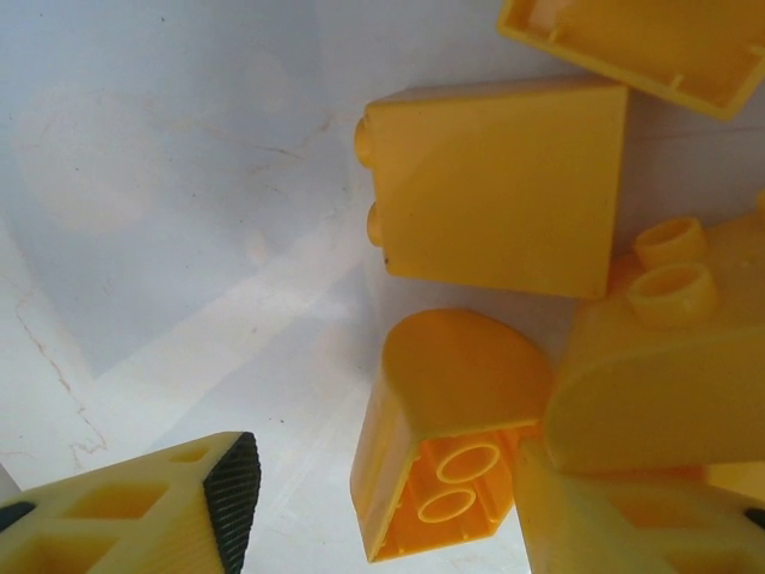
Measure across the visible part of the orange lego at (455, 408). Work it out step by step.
Real size ≈ 5.4 cm
Edges: (418, 550), (480, 315)
Apparent size = √((480 - 418)² + (550 - 315)²) = 243 px
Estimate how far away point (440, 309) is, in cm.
10.5
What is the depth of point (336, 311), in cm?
12.2
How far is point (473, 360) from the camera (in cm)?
9.0
